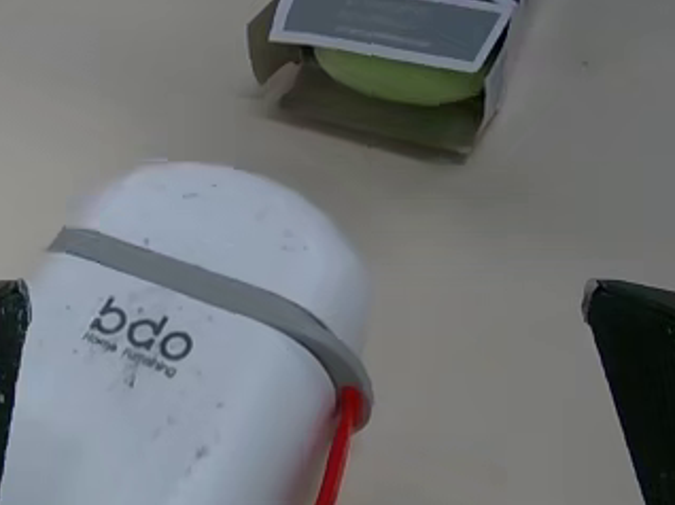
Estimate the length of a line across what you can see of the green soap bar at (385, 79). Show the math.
True span ≈ 4.2 cm
Edge pixels: (325, 71), (478, 92)
Span in the image = √((478 − 325)² + (92 − 71)²) = 154 px
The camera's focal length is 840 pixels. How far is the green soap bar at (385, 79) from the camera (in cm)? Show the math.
Distance = focal length × true span ÷ span in the image = 840 × 4.2 ÷ 154 = 22.9 cm
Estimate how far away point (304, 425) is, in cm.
14.5
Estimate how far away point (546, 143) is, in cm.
22.5
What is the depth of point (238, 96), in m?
0.247
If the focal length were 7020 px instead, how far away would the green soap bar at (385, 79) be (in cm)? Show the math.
Distance = focal length × true span ÷ span in the image = 7020 × 4.2 ÷ 154 = 191.5 cm
